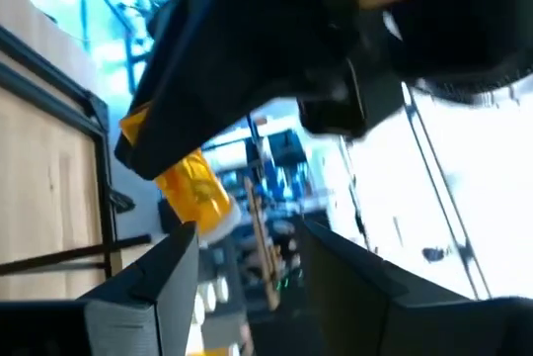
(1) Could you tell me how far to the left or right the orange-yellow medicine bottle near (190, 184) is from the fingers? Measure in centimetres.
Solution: 2.6 centimetres left
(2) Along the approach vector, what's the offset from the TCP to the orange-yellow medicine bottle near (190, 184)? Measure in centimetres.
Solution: Roughly 3.9 centimetres
